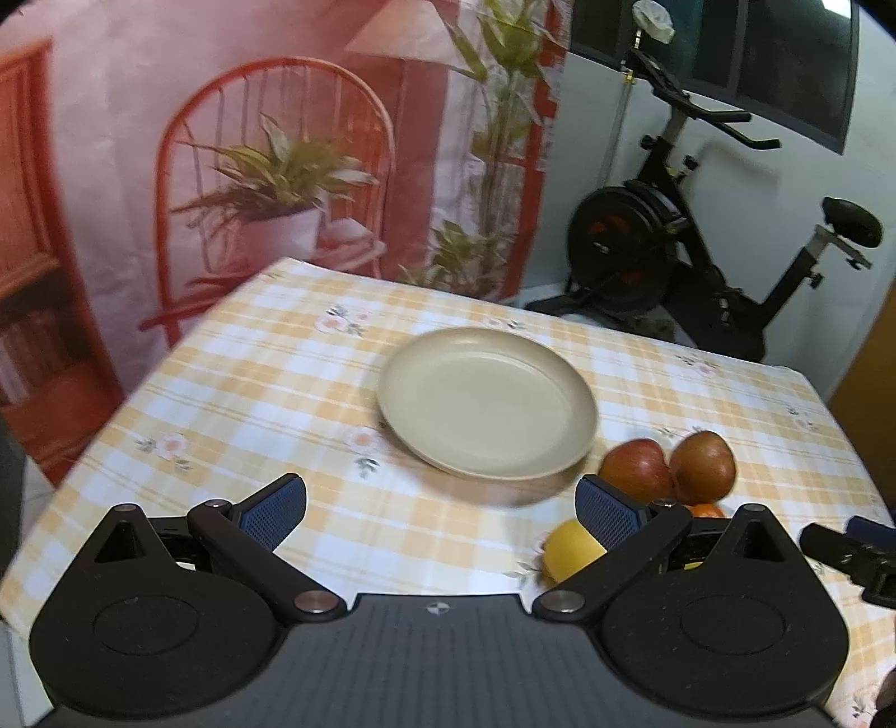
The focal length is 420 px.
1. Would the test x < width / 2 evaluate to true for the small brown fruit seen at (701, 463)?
no
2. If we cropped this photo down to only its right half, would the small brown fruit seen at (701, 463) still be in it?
yes
